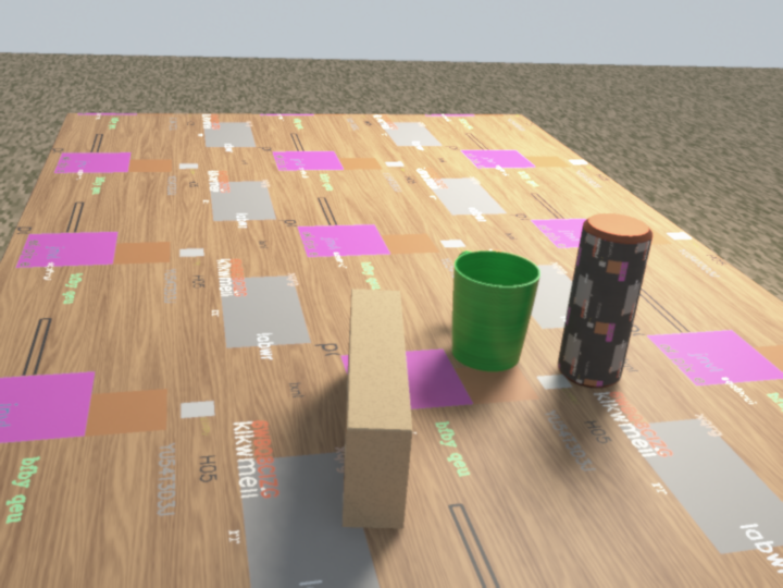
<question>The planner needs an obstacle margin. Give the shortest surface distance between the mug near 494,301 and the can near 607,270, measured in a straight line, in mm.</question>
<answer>About 25 mm</answer>
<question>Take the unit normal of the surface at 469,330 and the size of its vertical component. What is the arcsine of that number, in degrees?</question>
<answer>About 5°</answer>
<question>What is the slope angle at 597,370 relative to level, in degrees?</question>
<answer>About 90°</answer>
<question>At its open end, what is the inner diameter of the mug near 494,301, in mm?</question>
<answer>About 68 mm</answer>
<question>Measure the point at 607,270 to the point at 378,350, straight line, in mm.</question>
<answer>About 190 mm</answer>
